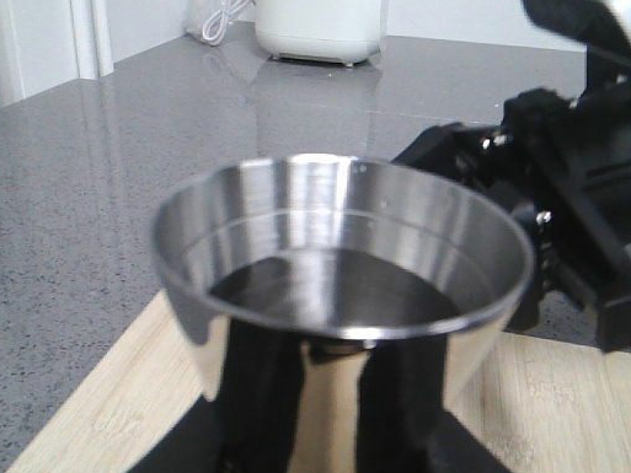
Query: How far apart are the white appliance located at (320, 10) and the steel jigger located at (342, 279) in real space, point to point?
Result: 882 mm.
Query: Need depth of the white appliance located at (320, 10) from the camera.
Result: 916 mm.
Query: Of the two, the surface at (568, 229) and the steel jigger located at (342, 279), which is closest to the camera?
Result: The steel jigger located at (342, 279).
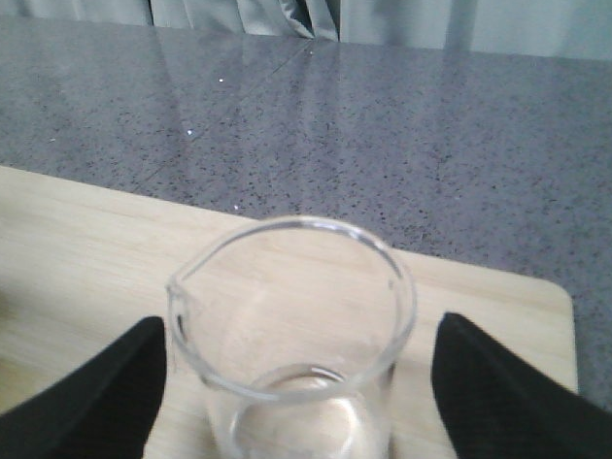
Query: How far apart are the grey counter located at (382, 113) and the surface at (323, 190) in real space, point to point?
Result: 113 mm.
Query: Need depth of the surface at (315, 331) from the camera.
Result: 146 mm.
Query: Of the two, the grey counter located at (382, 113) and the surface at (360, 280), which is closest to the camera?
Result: The surface at (360, 280).
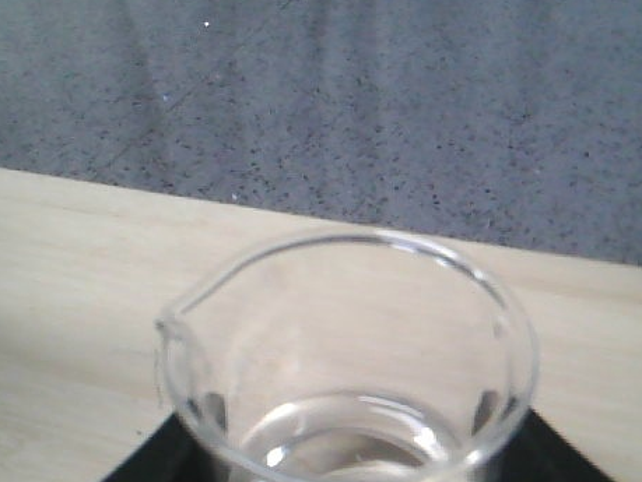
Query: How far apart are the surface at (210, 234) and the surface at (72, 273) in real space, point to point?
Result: 42 mm.
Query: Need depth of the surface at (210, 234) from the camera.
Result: 220 mm.
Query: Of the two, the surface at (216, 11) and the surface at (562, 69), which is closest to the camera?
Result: The surface at (562, 69).
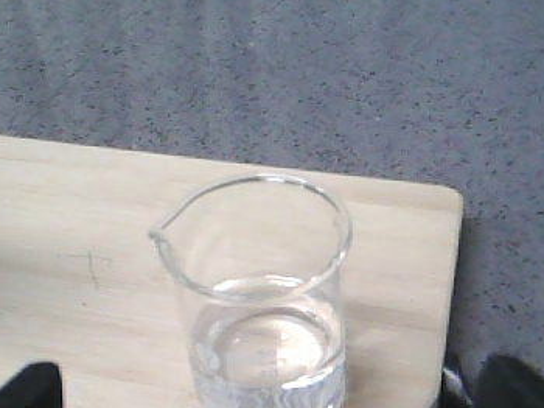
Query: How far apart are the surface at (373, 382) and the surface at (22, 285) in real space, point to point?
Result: 127 mm.
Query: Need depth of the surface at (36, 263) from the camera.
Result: 275 mm.
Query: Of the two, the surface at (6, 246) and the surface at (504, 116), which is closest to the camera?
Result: The surface at (6, 246).
